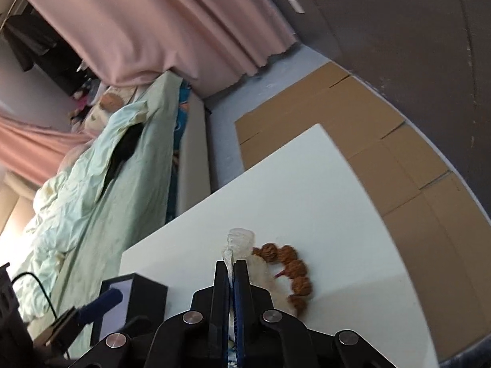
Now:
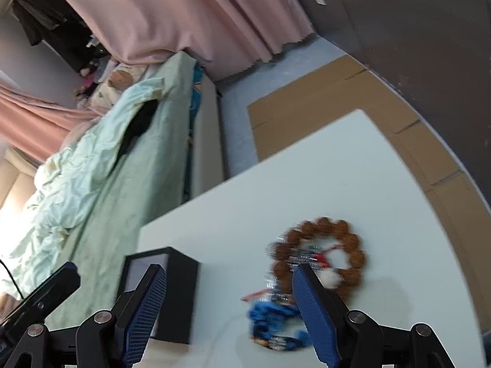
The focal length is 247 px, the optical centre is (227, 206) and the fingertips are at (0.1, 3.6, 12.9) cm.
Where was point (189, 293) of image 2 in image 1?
[157, 316]
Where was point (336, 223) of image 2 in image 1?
[282, 249]
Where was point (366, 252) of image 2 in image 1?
[310, 279]
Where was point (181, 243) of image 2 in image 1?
[154, 267]
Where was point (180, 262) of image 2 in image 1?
[145, 287]
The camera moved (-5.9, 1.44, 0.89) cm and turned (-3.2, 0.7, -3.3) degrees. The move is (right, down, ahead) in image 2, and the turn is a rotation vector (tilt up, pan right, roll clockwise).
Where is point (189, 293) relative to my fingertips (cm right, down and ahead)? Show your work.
Same point in image 1: (157, 316)
Lens distortion: too large to triangulate
Depth ≈ 29.9 cm
Right of the camera ≈ -4.8 cm
Down from the camera ≈ 11.2 cm
From the fingertips = (right, down, depth) − fingertips = (-4.8, 11.2, 29.9) − (0.1, 3.6, 12.9) = (-4.9, 7.6, 17.0) cm
Between the fingers? no
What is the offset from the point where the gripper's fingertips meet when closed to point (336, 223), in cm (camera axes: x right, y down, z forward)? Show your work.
Same point in image 1: (282, 249)
Lens distortion: too large to triangulate
Depth ≈ 22.3 cm
Right of the camera ≈ 10.6 cm
Down from the camera ≈ 1.7 cm
From the fingertips = (right, down, depth) − fingertips = (10.6, 1.7, 22.3) − (0.1, 3.6, 12.9) = (10.5, -1.9, 9.4) cm
Between the fingers? no
